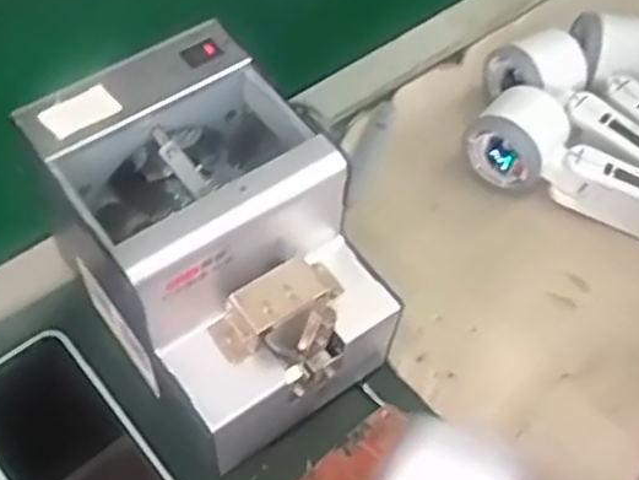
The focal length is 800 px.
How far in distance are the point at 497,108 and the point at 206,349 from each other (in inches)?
11.27

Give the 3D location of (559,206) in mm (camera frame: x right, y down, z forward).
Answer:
(168, -23, 566)

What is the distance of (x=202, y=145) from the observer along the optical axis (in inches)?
18.90

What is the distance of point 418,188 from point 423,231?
0.04 m

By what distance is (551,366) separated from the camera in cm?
50.1

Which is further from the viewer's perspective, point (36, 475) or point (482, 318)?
point (482, 318)

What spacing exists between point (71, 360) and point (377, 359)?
183mm

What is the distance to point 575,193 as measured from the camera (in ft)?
1.82

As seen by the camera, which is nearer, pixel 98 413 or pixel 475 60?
pixel 98 413

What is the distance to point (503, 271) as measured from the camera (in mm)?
540

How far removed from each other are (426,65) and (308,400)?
303 millimetres

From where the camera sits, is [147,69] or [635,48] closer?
[147,69]

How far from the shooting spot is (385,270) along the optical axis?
20.84 inches

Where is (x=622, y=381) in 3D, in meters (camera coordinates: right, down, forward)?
(0.188, 0.088, 0.496)

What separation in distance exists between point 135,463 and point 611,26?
447 millimetres

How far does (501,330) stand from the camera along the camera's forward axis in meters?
0.51

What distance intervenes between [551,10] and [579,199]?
0.701ft

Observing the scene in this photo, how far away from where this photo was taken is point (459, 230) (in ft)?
1.84

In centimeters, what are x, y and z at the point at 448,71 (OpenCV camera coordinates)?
(10.2, -13.2, 64.4)

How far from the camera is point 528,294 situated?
0.53 meters

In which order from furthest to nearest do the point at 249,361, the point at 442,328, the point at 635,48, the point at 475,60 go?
the point at 475,60, the point at 635,48, the point at 442,328, the point at 249,361

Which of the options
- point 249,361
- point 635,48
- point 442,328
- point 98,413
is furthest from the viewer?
point 635,48

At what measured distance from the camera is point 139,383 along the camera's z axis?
47.8 cm
